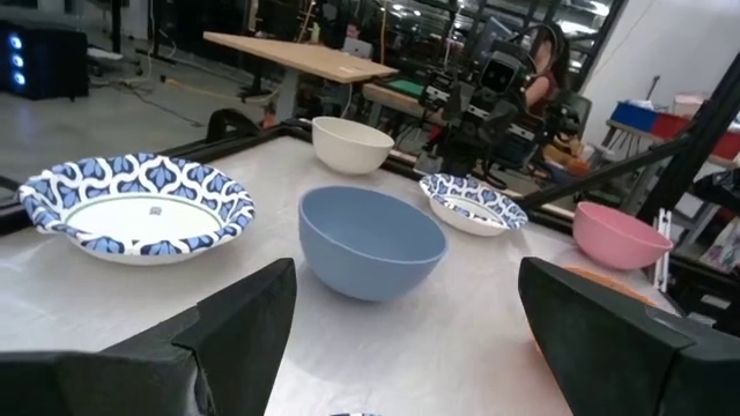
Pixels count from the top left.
In the actual world, pixel x=554, y=366 is how far from pixel x=353, y=292, in cm? Answer: 25.7 cm
Tell me which of pixel x=362, y=23 and pixel x=208, y=183 sits nearer to the lens. Answer: pixel x=208, y=183
how far away is pixel x=32, y=112 from the camera in this shot
(Unit: cm) Answer: 236.4 cm
Looking from the camera, how much further away is pixel x=483, y=108 than pixel x=554, y=366, in cm? Answer: 49.2 cm
Does pixel x=353, y=292 appear deeper in the image than pixel x=64, y=98? Answer yes or no. Answer: no
